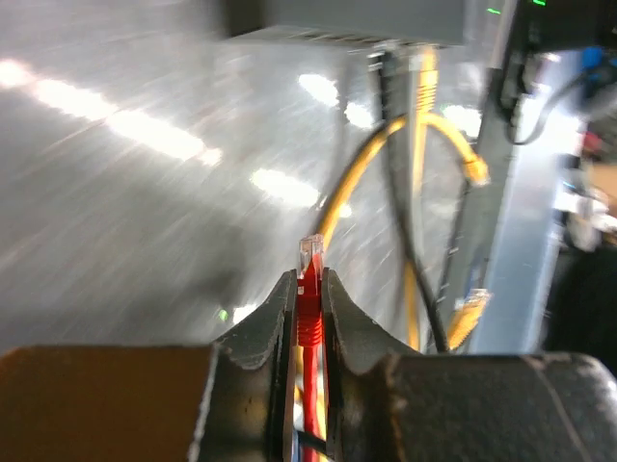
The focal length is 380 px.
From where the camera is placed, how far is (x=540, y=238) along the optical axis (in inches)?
22.72

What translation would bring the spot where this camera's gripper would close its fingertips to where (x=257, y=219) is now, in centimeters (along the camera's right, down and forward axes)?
(-2.2, -2.4, 1.0)

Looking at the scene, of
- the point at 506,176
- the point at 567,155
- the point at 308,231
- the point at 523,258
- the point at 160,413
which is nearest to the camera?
the point at 160,413

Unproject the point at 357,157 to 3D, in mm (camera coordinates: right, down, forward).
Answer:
(23, -41, 204)

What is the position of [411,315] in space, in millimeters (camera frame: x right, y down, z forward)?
(74, 63, 287)

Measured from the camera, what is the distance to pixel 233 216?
150 millimetres

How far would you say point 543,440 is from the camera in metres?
0.029

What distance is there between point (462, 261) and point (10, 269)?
0.329 meters

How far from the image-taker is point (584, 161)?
725mm

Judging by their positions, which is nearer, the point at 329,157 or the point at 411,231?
the point at 329,157

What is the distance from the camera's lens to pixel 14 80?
93mm

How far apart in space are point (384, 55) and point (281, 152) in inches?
3.53

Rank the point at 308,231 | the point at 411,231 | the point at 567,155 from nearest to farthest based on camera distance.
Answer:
the point at 308,231
the point at 411,231
the point at 567,155

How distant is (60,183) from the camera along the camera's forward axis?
0.340 feet

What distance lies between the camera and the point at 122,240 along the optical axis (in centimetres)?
11.9

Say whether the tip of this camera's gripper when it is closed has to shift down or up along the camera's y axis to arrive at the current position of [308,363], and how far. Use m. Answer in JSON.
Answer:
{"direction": "down", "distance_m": 0.029}

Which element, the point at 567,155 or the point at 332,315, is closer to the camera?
the point at 332,315

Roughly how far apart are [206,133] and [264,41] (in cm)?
4.5

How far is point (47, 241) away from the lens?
10.4 centimetres

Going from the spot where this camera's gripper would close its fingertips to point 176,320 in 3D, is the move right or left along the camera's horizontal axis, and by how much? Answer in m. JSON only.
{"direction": "left", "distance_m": 0.049}

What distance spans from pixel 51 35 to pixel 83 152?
1.19 inches

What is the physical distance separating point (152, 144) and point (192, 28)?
0.042 metres

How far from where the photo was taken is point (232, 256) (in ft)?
0.501

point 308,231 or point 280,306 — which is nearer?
point 280,306

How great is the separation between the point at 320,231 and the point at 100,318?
10.5 centimetres

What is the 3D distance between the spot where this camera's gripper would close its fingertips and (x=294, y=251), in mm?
32

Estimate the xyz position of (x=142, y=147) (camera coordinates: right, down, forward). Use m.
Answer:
(-0.054, -0.027, 0.119)
